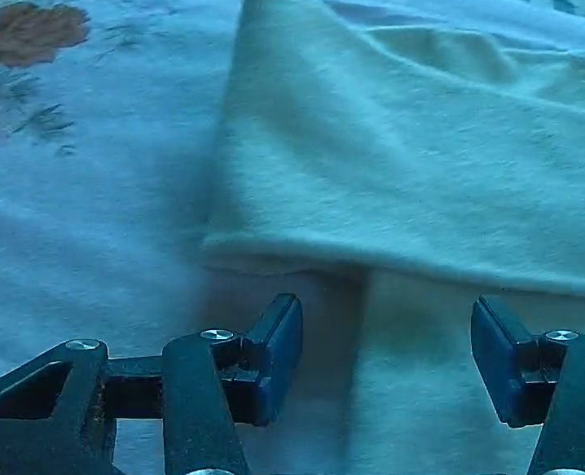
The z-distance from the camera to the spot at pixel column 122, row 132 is 8.7 inches.
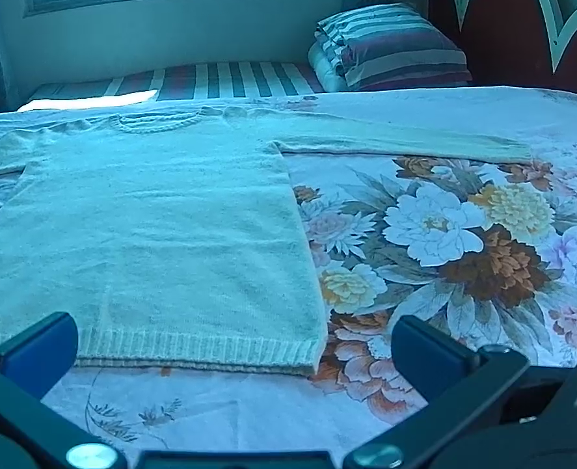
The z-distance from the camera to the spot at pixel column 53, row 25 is 79.4 inches.
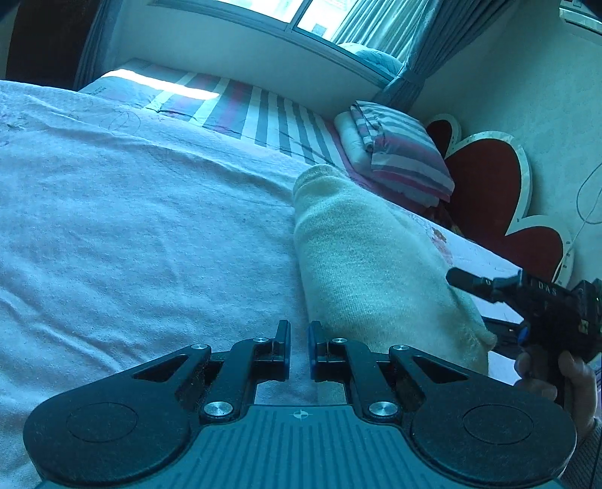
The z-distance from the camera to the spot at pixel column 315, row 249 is 7.4 inches.
